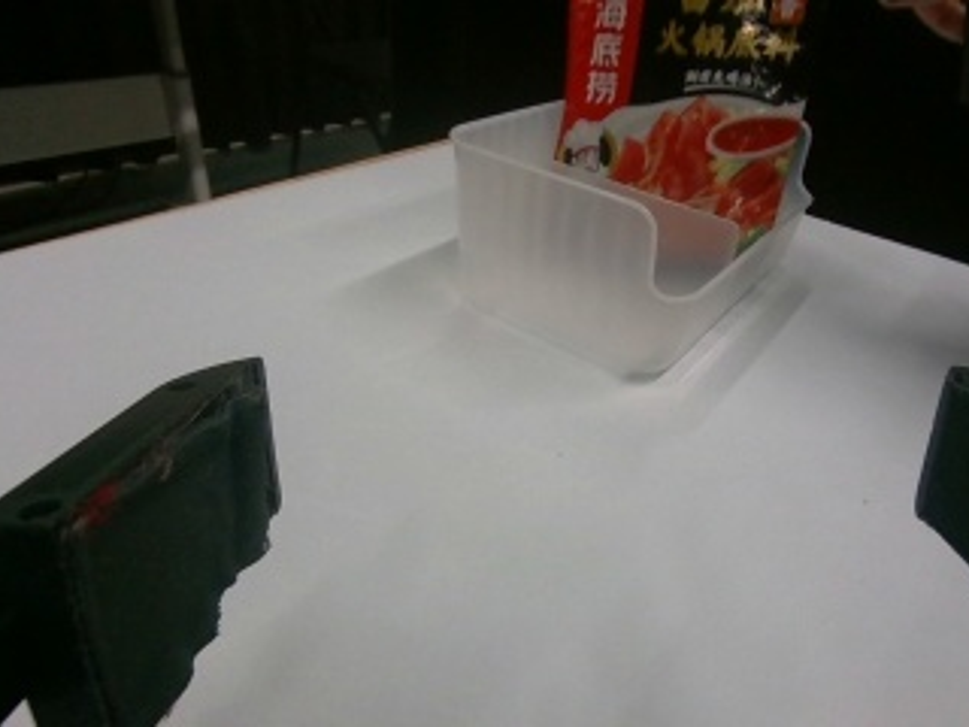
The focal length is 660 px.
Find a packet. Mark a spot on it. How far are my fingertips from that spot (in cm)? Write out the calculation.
Where the fingertips would meet: at (592, 407), depth ≈ 11.4 cm
Packet: at (685, 68), depth ≈ 37.3 cm
Forward = object depth − fingertip depth = 37.3 − 11.4 = 25.9 cm
Right of the fingertips ≈ 7.6 cm
Down from the fingertips ≈ -17.6 cm
Straight-line distance = √(forward² + right² + down²) = √(25.9² + 7.6² + (-17.6)²) = 32.2 cm
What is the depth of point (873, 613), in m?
0.231
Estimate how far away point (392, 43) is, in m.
1.545
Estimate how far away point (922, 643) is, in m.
0.222
